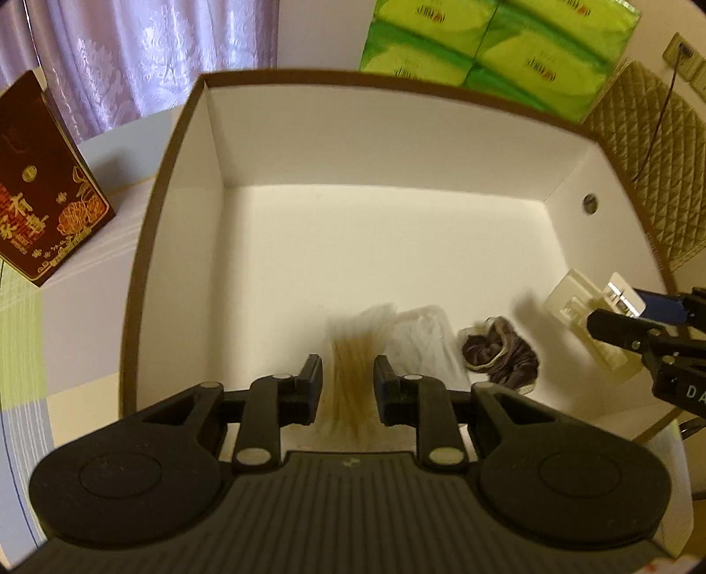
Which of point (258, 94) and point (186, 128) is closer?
point (186, 128)

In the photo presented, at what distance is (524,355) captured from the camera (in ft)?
0.68

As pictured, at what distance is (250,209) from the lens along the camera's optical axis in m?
0.26

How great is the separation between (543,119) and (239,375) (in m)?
0.32

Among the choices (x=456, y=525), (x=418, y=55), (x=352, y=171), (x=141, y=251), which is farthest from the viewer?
(x=418, y=55)

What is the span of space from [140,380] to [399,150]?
24.9 cm

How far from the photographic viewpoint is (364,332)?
0.23 m

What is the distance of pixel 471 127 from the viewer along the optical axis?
241 millimetres

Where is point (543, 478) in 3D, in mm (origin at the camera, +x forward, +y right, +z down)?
(47, 36, 38)

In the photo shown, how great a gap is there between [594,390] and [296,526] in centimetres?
31.5

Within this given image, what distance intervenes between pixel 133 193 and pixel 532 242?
399mm

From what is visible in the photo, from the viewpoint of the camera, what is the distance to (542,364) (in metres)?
0.25

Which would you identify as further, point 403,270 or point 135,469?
point 403,270

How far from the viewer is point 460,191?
0.31 m

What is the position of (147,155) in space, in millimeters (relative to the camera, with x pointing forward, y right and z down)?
(270, -212, -131)

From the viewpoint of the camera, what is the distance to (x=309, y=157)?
0.26 meters

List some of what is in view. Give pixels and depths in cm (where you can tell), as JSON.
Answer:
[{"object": "table", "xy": [80, 318], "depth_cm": 19.7}, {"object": "dark scrunchie", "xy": [499, 358], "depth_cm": 20.7}, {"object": "dark red carton", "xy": [44, 186]}, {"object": "clear plastic packet", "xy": [424, 340]}, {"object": "box", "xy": [353, 146], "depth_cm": 25.1}]

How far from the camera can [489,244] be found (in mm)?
291
